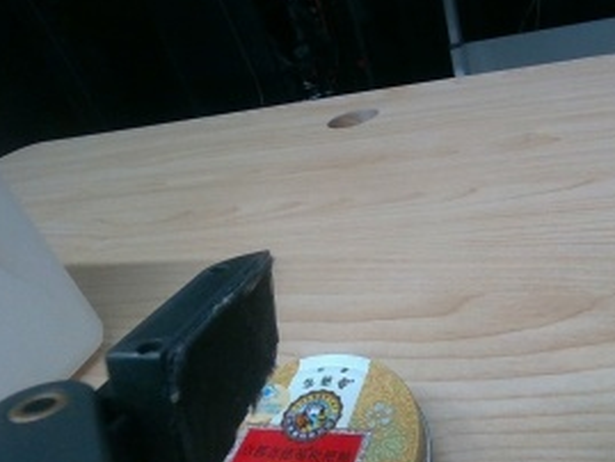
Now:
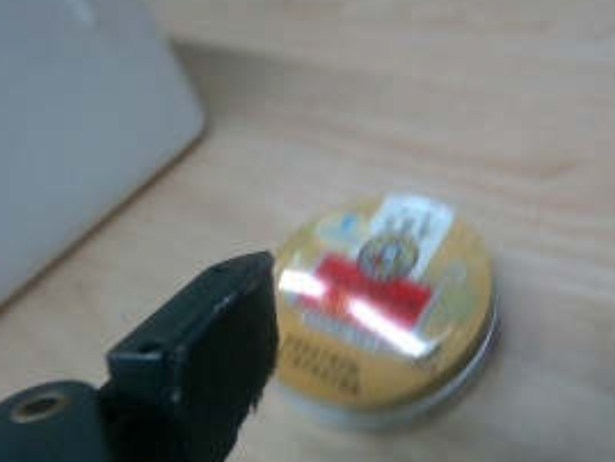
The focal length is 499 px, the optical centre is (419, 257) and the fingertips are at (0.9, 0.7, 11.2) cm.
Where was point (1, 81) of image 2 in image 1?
out of view
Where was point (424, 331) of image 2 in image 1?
out of view
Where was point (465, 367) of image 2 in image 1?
out of view
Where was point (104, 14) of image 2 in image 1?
out of view
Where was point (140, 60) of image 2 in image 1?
[34, 285]
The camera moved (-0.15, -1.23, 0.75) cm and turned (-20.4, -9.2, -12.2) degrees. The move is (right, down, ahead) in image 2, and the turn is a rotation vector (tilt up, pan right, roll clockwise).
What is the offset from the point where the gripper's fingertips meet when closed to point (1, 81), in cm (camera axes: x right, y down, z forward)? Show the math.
Match in image 1: out of view, so can't triangulate
Depth ≈ 16.5 cm
Right of the camera ≈ -14.0 cm
Down from the camera ≈ -5.9 cm
From the fingertips = (right, down, depth) - fingertips = (-14.0, -5.9, 16.5) - (0.9, 0.7, 11.2) = (-14.9, -6.6, 5.3) cm
Between the fingers? no
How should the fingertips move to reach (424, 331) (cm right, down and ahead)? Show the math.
Match in image 1: out of view, so can't triangulate
Depth ≈ 12.9 cm
Right of the camera = (x - centre x) × depth / focal length = (424 - 419) × 12.9 / 499 = 0.1 cm
Down from the camera = (y - centre y) × depth / focal length = (331 - 257) × 12.9 / 499 = 1.9 cm
From the fingertips = (right, down, depth) - fingertips = (0.1, 1.9, 12.9) - (0.9, 0.7, 11.2) = (-0.8, 1.2, 1.7) cm
Between the fingers? maybe
